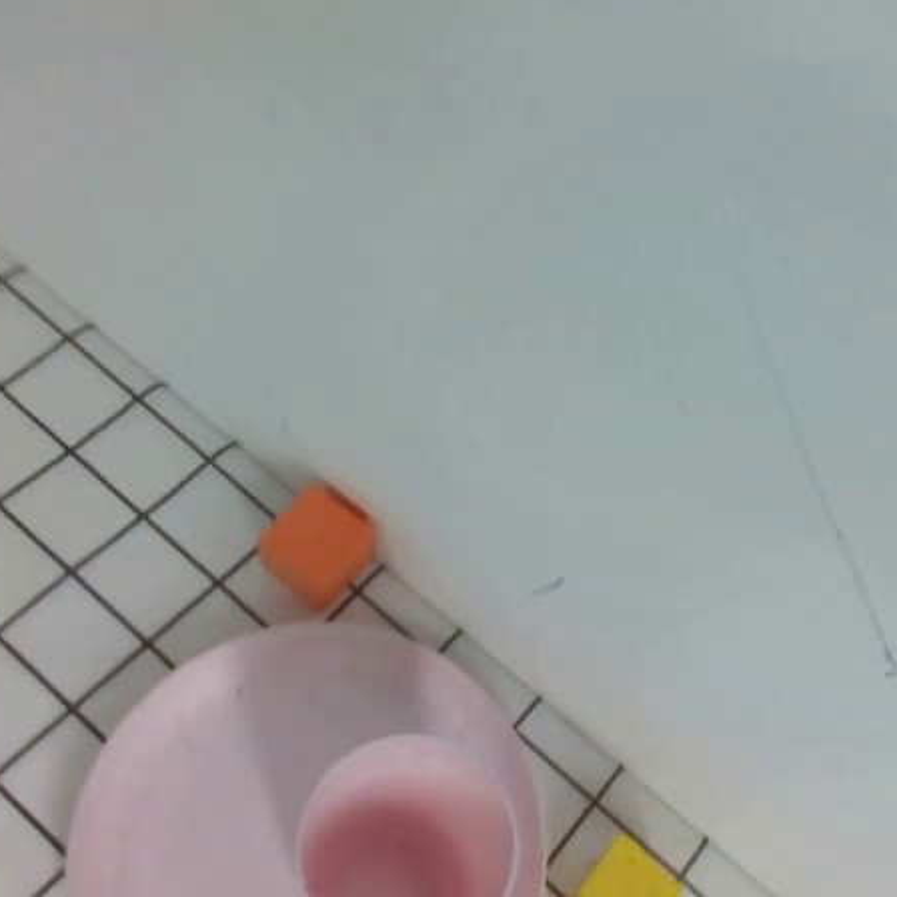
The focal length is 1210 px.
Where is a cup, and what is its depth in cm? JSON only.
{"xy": [403, 825], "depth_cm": 51.5}
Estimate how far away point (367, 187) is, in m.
0.388
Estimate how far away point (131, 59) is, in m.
0.421
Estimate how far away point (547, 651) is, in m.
0.535
